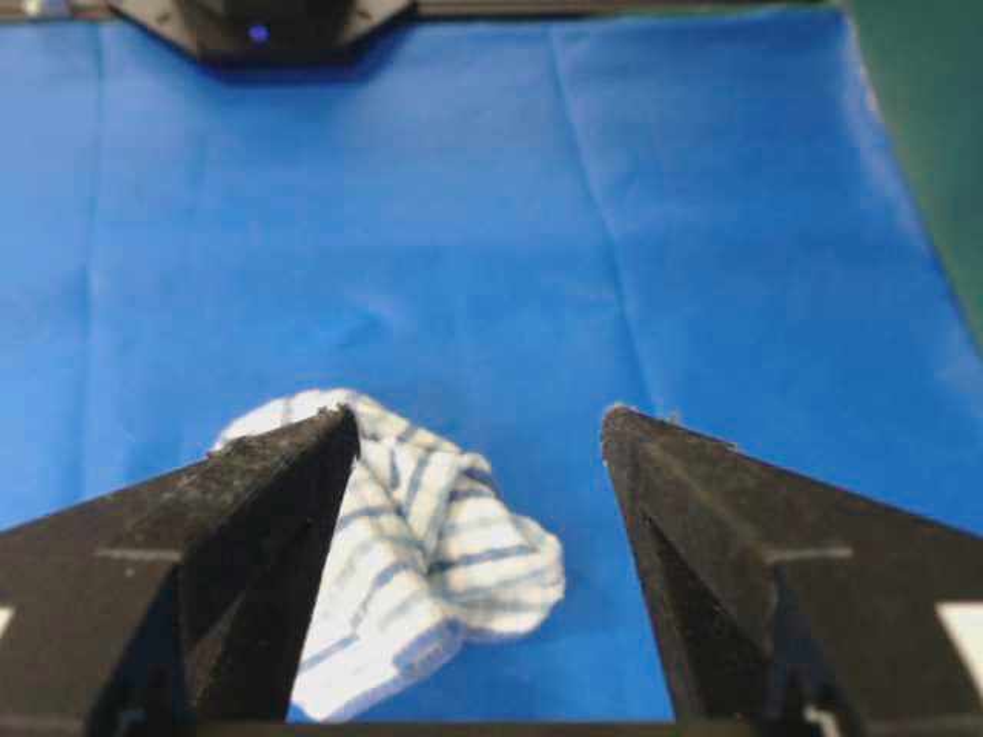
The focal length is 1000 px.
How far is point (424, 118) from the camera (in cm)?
61.5
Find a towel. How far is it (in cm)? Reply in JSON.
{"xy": [403, 530], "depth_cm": 39.0}
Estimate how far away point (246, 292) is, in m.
0.525
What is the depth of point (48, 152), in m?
0.575
